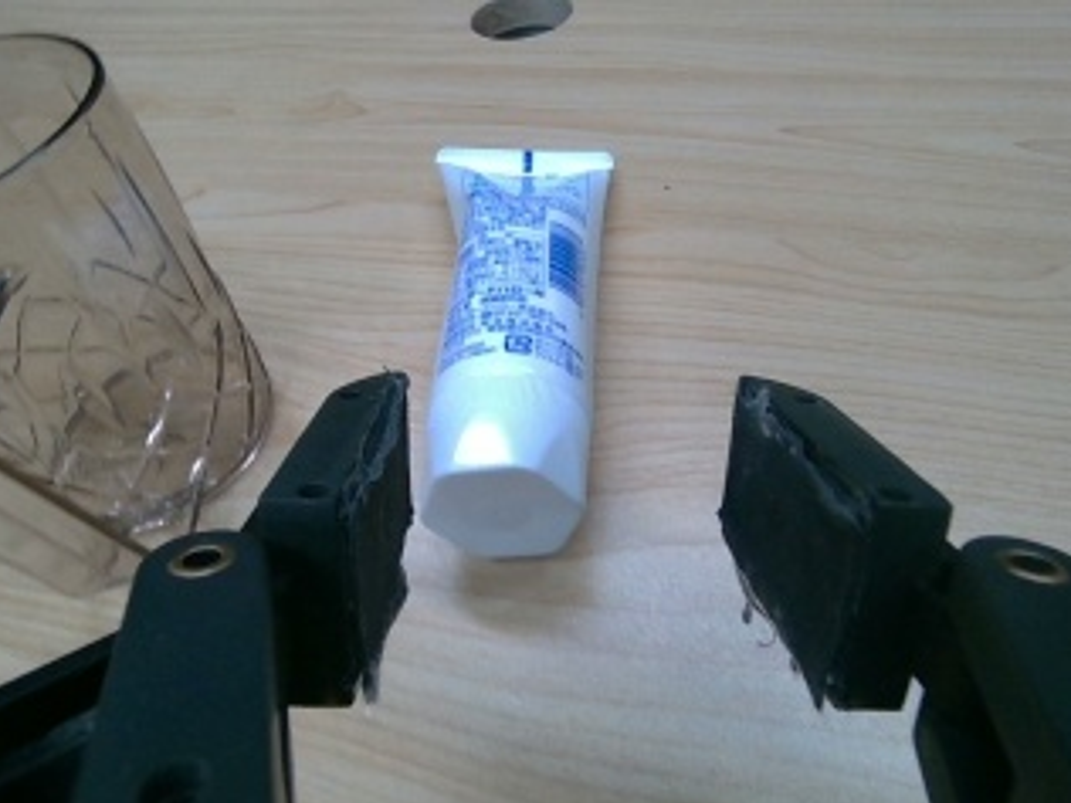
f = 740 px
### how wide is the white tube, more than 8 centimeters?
no

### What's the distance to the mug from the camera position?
15.0 centimeters

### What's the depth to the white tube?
15.5 centimeters

